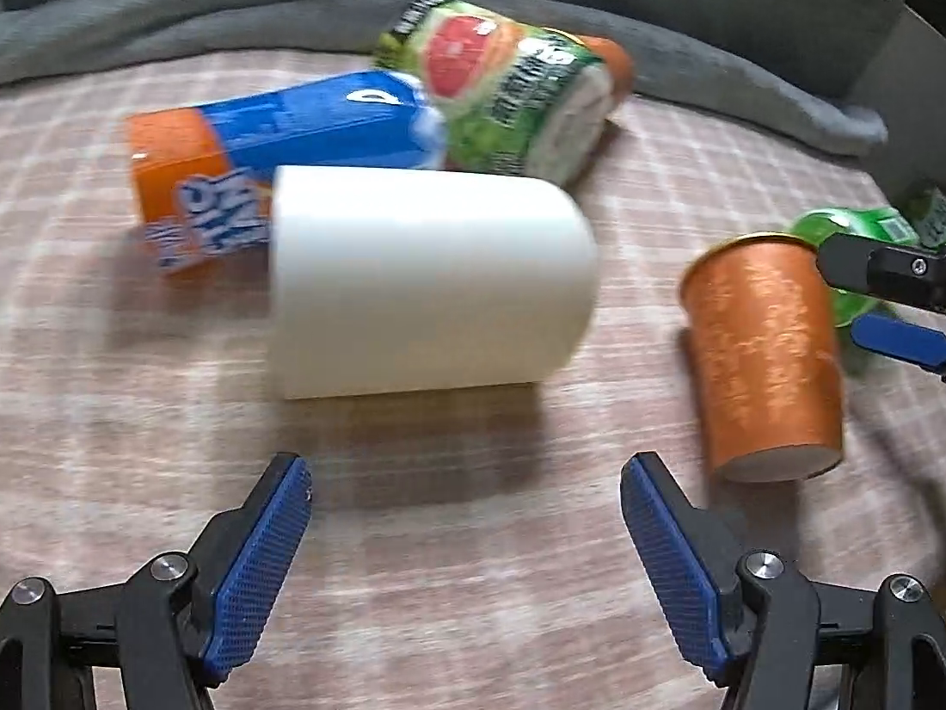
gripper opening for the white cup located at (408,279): 6.3 centimetres
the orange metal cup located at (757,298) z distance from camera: 16.8 centimetres
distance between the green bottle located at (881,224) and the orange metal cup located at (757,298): 16.4 centimetres
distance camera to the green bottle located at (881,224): 23.7 centimetres
